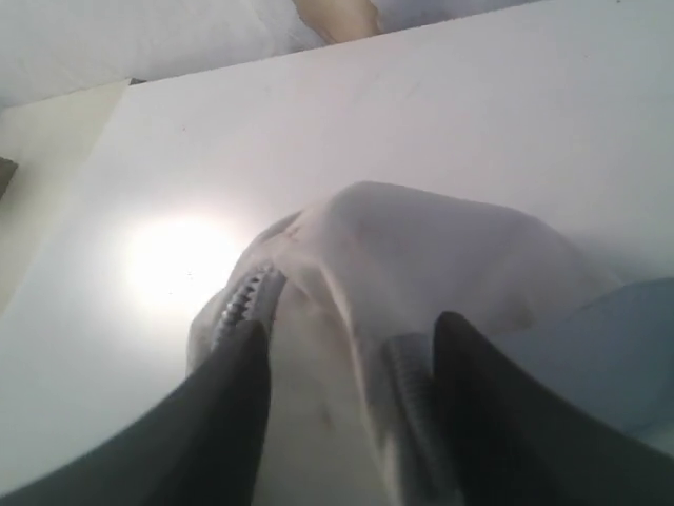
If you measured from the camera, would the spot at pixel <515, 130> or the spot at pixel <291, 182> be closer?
the spot at pixel <515, 130>
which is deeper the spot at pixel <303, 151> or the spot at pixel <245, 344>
the spot at pixel <303, 151>
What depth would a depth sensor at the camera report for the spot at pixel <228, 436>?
87 mm
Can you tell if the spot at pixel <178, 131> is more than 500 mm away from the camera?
yes
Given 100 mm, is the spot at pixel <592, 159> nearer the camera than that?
no
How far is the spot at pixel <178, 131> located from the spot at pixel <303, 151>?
321 mm
